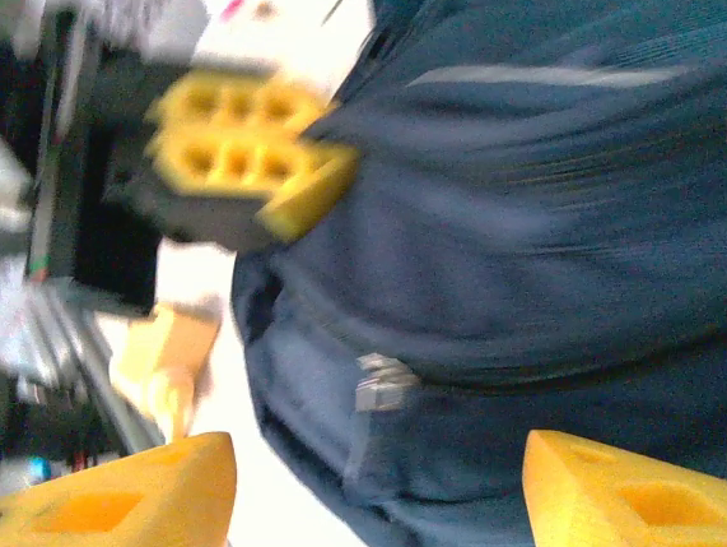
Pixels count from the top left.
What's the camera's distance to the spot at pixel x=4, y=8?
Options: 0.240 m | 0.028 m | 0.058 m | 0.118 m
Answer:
0.118 m
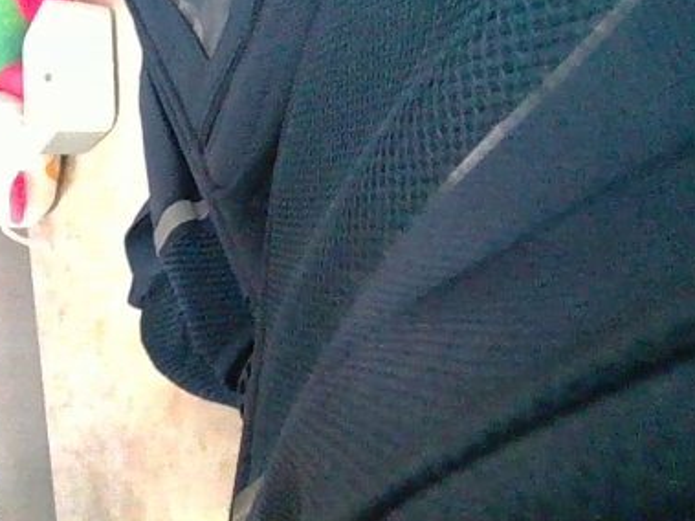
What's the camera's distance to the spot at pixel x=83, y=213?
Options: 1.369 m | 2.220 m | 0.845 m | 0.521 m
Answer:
0.521 m
